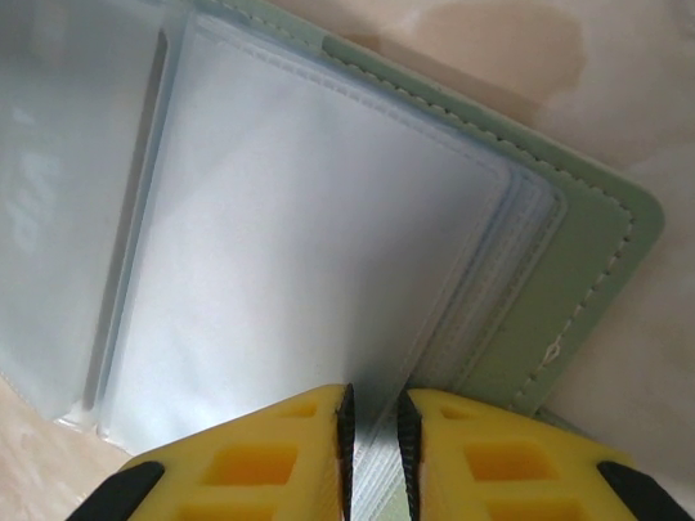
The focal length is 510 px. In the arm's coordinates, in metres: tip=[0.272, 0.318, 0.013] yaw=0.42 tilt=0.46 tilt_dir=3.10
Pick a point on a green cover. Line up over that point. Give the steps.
Green cover: pixel (597, 277)
Going straight down, the gripper lands at: (382, 409)
Error right in the image ~ 0.033 m
Error up in the image ~ 0.030 m
Image right, in the arm's axes = (cos(yaw), sin(yaw)) = (cos(0.42), sin(0.42)) = (0.913, 0.408)
Image up, in the arm's axes = (-sin(yaw), cos(yaw)) = (-0.408, 0.913)
Move = error right * image right + error up * image up = 0.033 * (0.913, 0.408) + 0.030 * (-0.408, 0.913) = (0.018, 0.041) m
Goal = tip + move = (0.272, 0.318) + (0.018, 0.041) = (0.290, 0.359) m
Length of the move = sqrt(0.018**2 + 0.041**2) = 0.045 m
Lined up before the move (within 0.02 m)? 0.045 >= 0.02, so no
